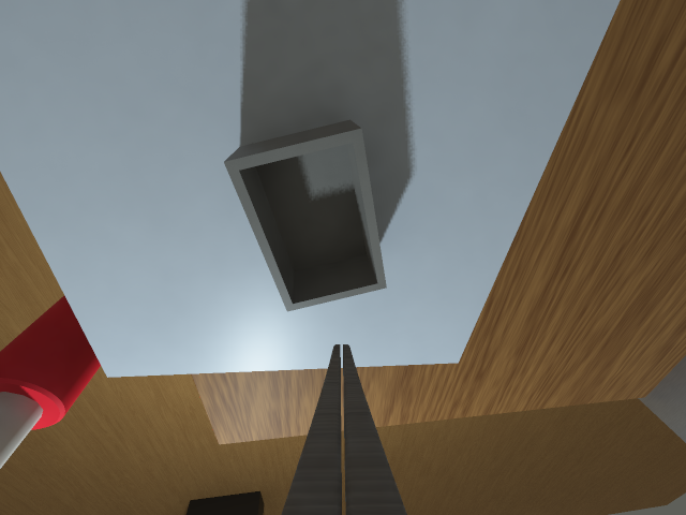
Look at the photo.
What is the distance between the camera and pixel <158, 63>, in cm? 17.9cm.
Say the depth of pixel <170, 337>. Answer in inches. 11.6in.
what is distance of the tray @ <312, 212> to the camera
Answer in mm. 239mm.
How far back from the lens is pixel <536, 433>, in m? 2.174m.
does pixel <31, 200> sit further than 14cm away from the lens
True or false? True.
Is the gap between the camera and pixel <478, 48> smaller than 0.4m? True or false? True.
